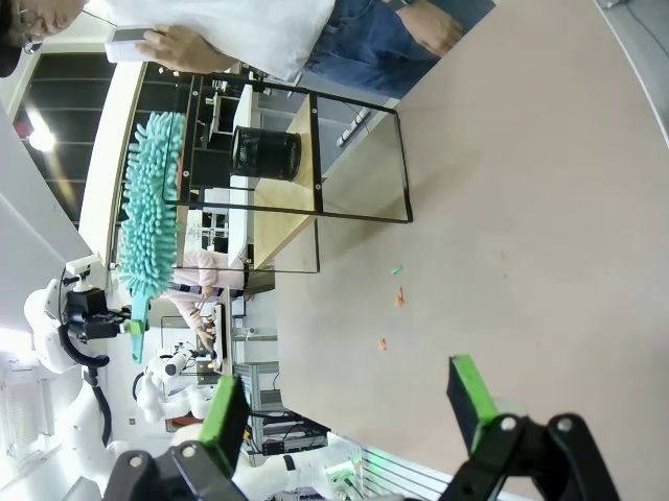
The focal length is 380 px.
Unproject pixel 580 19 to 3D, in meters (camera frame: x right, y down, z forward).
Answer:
(0.257, -0.251, 0.274)

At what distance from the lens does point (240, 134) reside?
55.9 centimetres

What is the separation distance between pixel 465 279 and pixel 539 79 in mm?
261

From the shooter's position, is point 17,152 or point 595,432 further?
point 17,152

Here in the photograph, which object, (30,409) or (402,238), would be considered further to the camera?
(30,409)

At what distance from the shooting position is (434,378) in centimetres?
50.4

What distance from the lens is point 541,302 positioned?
1.139 ft

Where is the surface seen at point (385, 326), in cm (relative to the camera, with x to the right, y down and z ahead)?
(8.6, 11.6, 63.4)

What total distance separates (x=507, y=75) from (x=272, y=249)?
1.649 feet

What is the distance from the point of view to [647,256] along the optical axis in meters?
0.24

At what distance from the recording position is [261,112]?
7.834 ft

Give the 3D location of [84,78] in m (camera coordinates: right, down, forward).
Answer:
(-3.932, -2.815, 4.465)

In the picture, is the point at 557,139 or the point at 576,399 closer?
the point at 576,399

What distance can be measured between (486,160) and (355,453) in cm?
88.4

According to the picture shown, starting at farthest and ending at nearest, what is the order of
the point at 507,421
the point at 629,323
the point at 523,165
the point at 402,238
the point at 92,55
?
1. the point at 92,55
2. the point at 402,238
3. the point at 523,165
4. the point at 629,323
5. the point at 507,421

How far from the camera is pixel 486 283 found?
423 millimetres

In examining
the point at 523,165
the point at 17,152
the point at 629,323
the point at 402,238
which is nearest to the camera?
the point at 629,323

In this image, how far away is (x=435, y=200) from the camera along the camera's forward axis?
519mm

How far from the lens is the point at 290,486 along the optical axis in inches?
36.10

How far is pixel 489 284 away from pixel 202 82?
47.4 centimetres

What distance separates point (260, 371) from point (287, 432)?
0.54 metres

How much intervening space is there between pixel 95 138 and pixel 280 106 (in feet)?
12.77

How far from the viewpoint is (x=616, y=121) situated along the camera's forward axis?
0.852 feet
